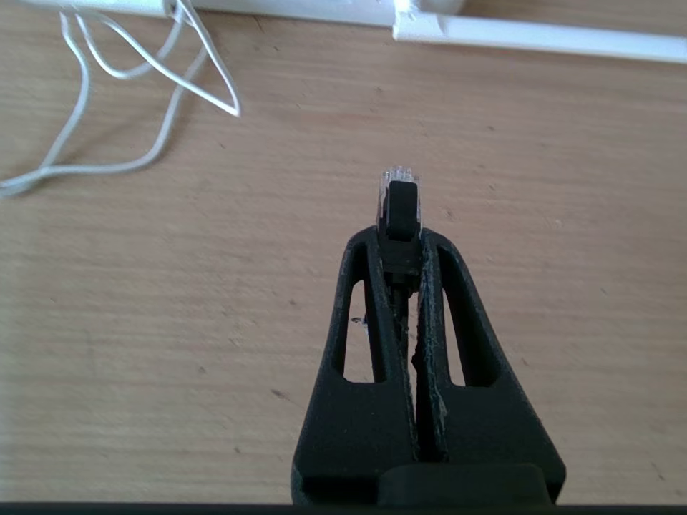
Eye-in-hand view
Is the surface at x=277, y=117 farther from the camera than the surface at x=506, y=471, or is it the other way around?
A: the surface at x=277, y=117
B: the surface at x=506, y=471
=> A
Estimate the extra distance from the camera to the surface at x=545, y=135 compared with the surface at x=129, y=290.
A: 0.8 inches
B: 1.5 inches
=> B
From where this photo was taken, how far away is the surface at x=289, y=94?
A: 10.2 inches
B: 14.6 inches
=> A
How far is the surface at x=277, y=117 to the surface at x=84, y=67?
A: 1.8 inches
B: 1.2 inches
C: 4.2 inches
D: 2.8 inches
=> C
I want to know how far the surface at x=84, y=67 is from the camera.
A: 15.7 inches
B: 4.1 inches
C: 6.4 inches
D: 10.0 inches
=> D
